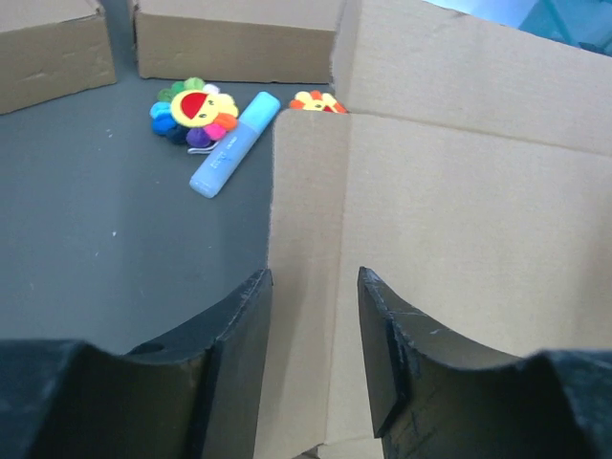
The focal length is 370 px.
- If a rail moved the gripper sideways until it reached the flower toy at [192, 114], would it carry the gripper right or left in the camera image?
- left
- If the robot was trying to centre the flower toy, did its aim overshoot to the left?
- no
